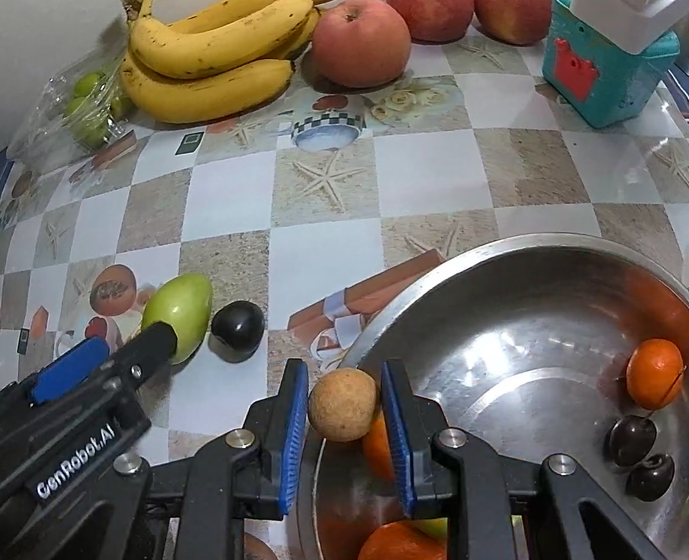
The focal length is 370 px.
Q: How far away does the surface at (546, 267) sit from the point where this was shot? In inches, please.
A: 6.3
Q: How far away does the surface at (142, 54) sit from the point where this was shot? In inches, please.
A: 9.1
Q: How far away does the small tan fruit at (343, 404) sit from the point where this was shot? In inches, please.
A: 4.5
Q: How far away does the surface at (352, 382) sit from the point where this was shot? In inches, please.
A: 4.7
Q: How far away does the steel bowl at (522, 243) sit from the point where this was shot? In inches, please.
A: 6.2
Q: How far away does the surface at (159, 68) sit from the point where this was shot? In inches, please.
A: 9.3
